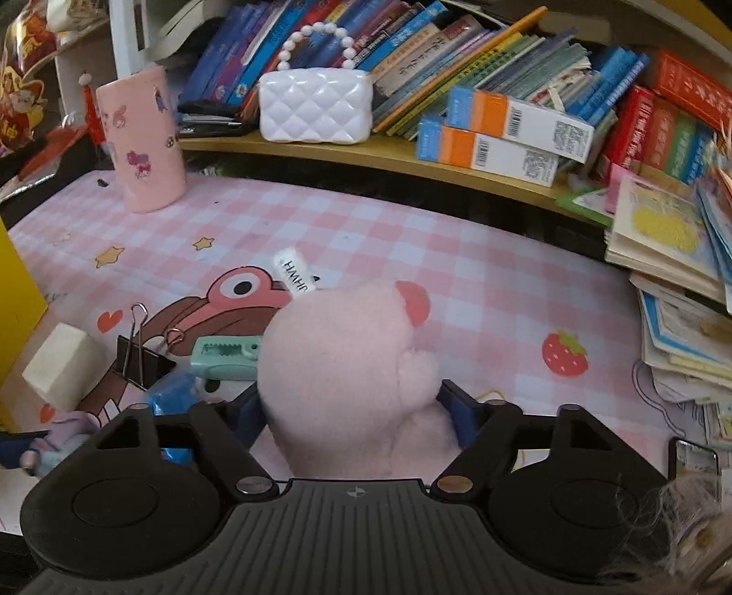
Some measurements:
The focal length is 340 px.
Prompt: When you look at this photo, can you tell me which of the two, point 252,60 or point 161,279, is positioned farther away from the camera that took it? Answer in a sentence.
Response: That's point 252,60.

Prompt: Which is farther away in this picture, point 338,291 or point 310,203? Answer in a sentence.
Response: Point 310,203 is the farther one.

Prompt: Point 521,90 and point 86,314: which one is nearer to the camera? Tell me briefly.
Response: Point 86,314.

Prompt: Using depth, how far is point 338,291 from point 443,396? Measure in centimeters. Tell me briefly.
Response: About 5.2 centimeters apart.

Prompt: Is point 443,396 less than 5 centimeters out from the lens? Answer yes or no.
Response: no

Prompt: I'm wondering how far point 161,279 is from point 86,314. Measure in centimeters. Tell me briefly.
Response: Approximately 7.5 centimeters.

